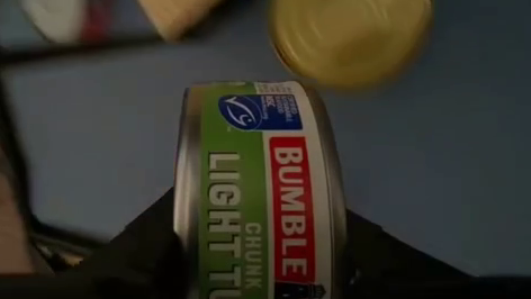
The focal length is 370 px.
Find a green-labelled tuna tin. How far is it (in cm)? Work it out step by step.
Pixel: (260, 230)
Edges: (174, 210), (343, 210)
Apparent size = 343 − 174 = 169 px
Real size ≈ 3.5 cm
Depth = focal length × real size ÷ apparent size = 370 × 3.5 ÷ 169 = 7.7 cm
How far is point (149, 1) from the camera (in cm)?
25.2
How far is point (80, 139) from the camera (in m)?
0.40
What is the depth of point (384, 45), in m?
0.20
